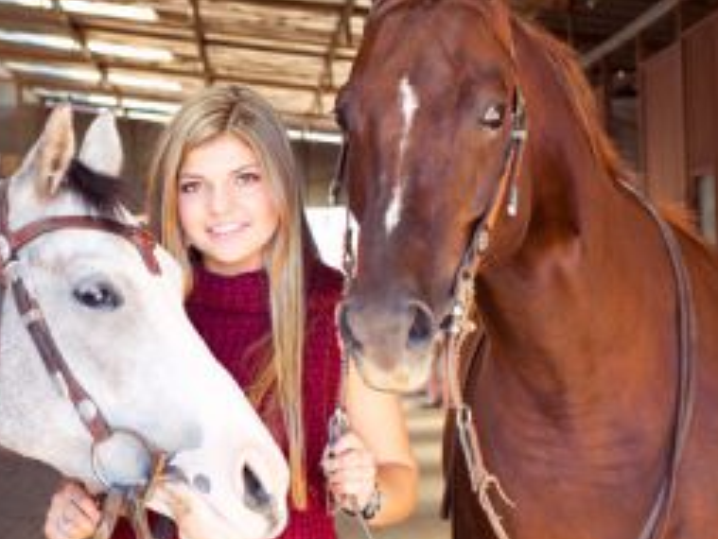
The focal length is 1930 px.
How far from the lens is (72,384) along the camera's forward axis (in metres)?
2.27

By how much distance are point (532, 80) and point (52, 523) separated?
98 centimetres

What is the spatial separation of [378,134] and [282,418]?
15.0 inches

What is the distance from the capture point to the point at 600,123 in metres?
2.95

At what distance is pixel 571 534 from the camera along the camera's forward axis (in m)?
2.97

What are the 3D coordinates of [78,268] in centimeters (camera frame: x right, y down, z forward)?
(-34, 0, 230)

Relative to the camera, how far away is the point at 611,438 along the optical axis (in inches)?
116

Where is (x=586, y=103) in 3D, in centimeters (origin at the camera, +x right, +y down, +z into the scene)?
(33, -24, 289)

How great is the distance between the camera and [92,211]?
2.36m

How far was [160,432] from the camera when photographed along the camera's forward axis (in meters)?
2.18

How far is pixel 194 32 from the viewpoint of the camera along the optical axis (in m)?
16.3

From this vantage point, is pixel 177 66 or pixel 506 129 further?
pixel 177 66

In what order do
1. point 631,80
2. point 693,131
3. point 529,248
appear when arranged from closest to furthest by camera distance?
point 529,248 < point 693,131 < point 631,80

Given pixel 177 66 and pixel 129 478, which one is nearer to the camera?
pixel 129 478

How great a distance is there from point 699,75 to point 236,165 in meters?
6.68

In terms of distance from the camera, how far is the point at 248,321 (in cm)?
243

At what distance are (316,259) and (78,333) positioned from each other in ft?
1.23

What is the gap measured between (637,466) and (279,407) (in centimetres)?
81

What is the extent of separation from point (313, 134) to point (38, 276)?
22.3 m

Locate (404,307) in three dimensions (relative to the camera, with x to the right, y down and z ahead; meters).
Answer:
(0.05, 0.05, 2.30)

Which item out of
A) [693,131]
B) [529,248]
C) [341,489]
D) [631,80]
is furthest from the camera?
[631,80]

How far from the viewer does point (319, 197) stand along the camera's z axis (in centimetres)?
2594

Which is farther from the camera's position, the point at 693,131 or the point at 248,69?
the point at 248,69
